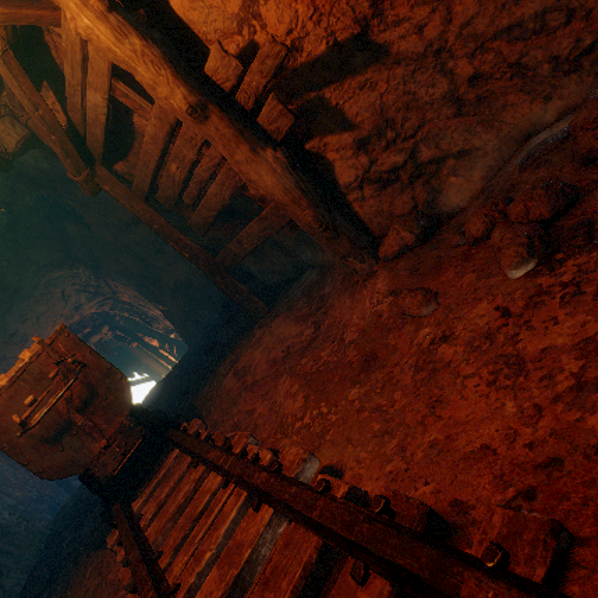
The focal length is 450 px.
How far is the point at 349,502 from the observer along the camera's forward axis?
5.54 ft

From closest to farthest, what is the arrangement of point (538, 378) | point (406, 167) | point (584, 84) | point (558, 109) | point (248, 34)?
1. point (538, 378)
2. point (584, 84)
3. point (558, 109)
4. point (248, 34)
5. point (406, 167)

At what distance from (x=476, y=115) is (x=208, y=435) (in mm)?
2814

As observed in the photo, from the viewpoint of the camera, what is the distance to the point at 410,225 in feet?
10.5

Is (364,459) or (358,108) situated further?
(358,108)

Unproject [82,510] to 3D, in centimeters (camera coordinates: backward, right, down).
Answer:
(-673, -335, 325)

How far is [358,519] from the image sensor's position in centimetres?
147

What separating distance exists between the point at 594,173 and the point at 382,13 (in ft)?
4.94

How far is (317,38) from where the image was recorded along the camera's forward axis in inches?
113

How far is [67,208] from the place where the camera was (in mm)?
9105

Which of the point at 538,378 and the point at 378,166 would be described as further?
the point at 378,166

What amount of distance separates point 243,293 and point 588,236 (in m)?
4.26

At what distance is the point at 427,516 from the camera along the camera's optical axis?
143cm

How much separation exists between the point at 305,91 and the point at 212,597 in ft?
9.84

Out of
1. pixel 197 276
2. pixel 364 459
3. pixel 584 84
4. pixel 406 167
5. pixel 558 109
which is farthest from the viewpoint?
pixel 197 276

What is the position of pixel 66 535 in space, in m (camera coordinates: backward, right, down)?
(-6.49, -3.48, 3.51)

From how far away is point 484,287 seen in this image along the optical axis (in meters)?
2.30

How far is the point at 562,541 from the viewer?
1.12 metres

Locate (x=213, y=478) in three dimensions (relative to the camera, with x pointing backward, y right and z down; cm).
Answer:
(-280, -54, 111)

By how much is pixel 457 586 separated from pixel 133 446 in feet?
10.6

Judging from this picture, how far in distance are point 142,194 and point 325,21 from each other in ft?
10.6

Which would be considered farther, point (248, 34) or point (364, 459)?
point (248, 34)

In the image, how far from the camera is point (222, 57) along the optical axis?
114 inches
